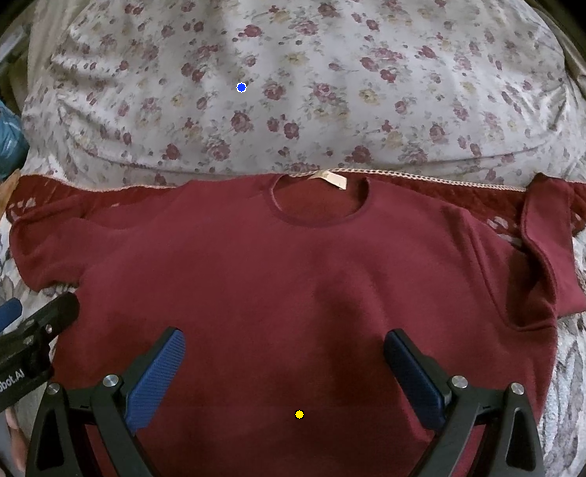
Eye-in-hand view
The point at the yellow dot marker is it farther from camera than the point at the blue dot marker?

no

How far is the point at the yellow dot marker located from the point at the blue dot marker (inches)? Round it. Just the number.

14

